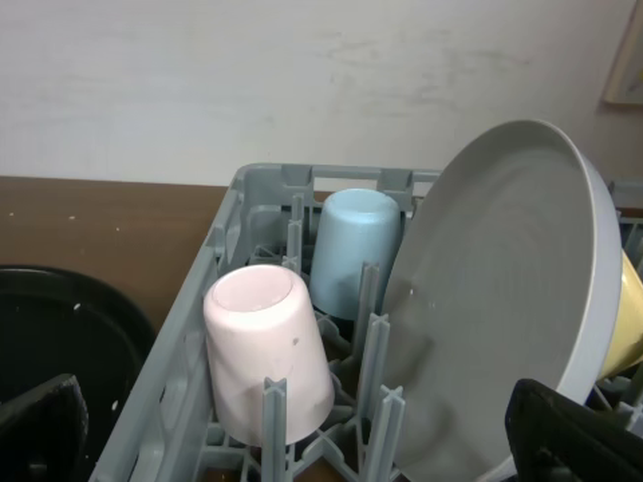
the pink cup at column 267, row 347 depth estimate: 8.7 inches
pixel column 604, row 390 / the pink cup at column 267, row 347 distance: 9.7 inches
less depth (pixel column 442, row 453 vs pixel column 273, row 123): pixel column 442, row 453
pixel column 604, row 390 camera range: 12.4 inches
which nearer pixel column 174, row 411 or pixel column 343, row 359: pixel column 174, row 411
